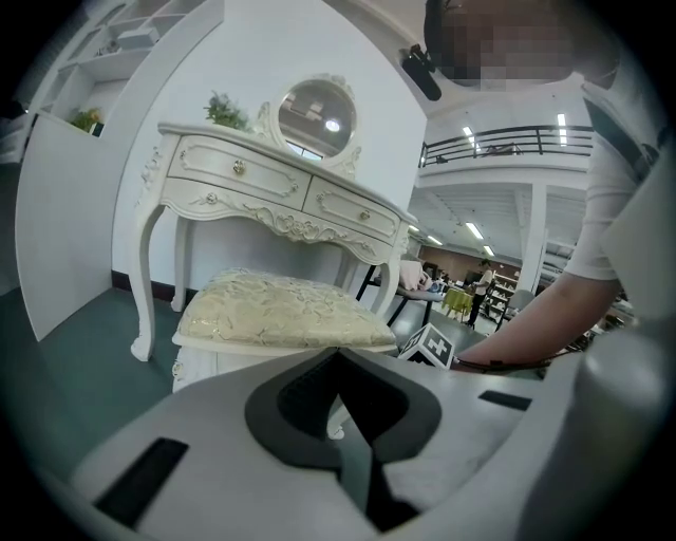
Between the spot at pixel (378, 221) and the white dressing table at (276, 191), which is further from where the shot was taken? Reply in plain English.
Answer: Comparing how far the white dressing table at (276, 191) and the spot at pixel (378, 221) are from the camera, the farther is the spot at pixel (378, 221).
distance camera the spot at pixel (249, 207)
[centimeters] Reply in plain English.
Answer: The spot at pixel (249, 207) lies at roughly 37.6 centimeters from the camera.
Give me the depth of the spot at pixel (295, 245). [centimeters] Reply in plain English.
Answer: From the lens, the spot at pixel (295, 245) is about 88.5 centimeters away.
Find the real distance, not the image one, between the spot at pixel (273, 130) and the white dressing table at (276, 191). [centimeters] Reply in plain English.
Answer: A string stretched from the spot at pixel (273, 130) to the white dressing table at (276, 191) would measure 55.7 centimeters.
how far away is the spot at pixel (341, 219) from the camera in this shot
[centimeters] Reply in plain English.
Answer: The camera is separated from the spot at pixel (341, 219) by 50.5 centimeters.
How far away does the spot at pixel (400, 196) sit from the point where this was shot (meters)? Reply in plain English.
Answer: From the viewpoint of this photo, the spot at pixel (400, 196) is 1.132 meters away.
